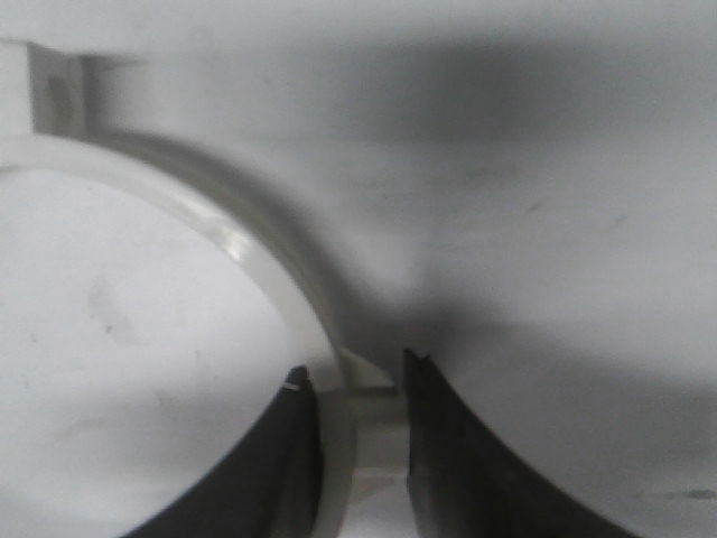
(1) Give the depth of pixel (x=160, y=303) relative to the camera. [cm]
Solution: Pixel (x=160, y=303) sits about 13.0 centimeters away.
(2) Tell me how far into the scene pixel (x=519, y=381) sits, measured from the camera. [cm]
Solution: Depth: 13.5 centimeters.
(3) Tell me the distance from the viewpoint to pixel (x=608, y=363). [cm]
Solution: About 13.5 centimeters from the camera.
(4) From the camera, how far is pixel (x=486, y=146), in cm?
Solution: 12.4 centimeters from the camera.
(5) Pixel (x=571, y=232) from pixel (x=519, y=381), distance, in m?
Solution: It comes to 0.038 meters.
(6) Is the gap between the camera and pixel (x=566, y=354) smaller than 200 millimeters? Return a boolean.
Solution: True
